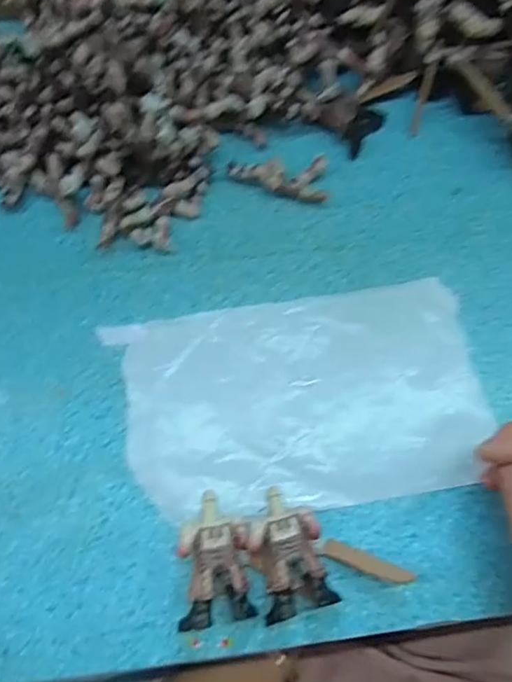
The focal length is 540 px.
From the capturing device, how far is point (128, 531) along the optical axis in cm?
28.8

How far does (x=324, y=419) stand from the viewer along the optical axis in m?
0.30

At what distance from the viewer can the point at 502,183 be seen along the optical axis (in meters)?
0.34

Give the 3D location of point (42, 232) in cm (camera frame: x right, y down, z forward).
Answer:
(-13.3, -6.8, 34.1)

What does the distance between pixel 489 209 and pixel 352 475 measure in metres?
0.19

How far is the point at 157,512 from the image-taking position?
0.954 feet

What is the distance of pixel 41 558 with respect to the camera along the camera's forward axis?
285mm

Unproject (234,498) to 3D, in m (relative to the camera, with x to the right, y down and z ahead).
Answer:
(-0.011, 0.083, 0.292)

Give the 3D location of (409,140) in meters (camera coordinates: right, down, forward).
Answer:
(0.102, -0.133, 0.354)

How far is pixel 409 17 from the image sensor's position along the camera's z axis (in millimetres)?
342

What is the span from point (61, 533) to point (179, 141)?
0.23 meters

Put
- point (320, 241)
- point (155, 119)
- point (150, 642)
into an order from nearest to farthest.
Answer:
point (150, 642) < point (155, 119) < point (320, 241)

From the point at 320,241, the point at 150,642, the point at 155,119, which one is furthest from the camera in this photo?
the point at 320,241

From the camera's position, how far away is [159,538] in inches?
11.31

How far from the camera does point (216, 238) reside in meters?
0.34

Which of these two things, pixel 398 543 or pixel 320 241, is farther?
pixel 320 241

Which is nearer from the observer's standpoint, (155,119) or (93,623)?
(93,623)

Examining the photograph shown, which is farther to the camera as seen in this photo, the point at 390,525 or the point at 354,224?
the point at 354,224

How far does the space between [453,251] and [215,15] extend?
0.722ft

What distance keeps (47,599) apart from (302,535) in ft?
0.43

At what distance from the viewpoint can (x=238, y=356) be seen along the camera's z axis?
1.030ft

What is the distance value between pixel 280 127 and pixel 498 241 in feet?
0.52

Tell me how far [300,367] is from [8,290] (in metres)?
0.18
